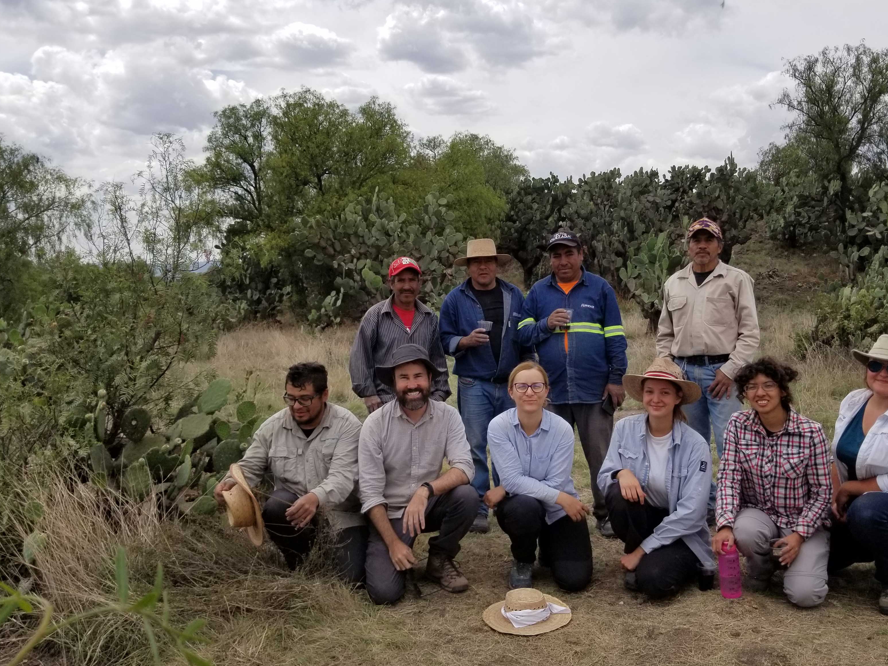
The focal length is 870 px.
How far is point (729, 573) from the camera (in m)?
4.195
